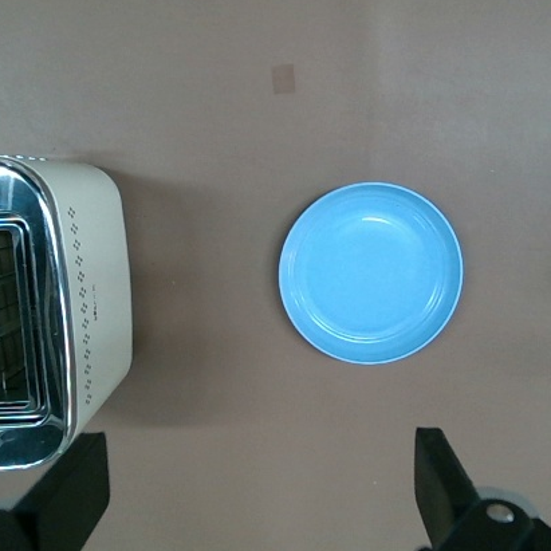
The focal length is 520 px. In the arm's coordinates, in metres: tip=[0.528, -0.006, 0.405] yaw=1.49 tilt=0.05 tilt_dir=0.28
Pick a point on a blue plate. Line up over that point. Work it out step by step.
Blue plate: at (372, 263)
Going straight down, the gripper lands at: (281, 253)
Gap right in the picture ≈ 0.100 m
Gap up in the picture ≈ -0.015 m
Picture right, in the arm's axes = (cos(yaw), sin(yaw)) = (cos(1.49), sin(1.49)) = (0.081, 0.997)
Picture up, in the arm's axes = (-sin(yaw), cos(yaw)) = (-0.997, 0.081)
Move = gap right * picture right + gap up * picture up = 0.100 * (0.081, 0.997) + (-0.015) * (-0.997, 0.081) = (0.023, 0.098) m
Goal = tip + move = (0.528, -0.006) + (0.023, 0.098) = (0.551, 0.092) m
Length of the move = sqrt(0.023^2 + 0.098^2) = 0.101 m
Already lined up (within 0.02 m)? 0.101 >= 0.02, so no
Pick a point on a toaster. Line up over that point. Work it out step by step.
Toaster: at (27, 233)
Going straight down, the gripper lands at: (281, 253)
Gap right in the picture ≈ -0.186 m
Gap up in the picture ≈ 0.043 m
Picture right, in the arm's axes = (cos(yaw), sin(yaw)) = (cos(1.49), sin(1.49)) = (0.081, 0.997)
Picture up, in the arm's axes = (-sin(yaw), cos(yaw)) = (-0.997, 0.081)
Move = gap right * picture right + gap up * picture up = -0.186 * (0.081, 0.997) + 0.043 * (-0.997, 0.081) = (-0.058, -0.182) m
Goal = tip + move = (0.528, -0.006) + (-0.058, -0.182) = (0.470, -0.188) m
Length of the move = sqrt((-0.058)^2 + (-0.182)^2) = 0.191 m
Already lined up (within 0.02 m)? 0.191 >= 0.02, so no
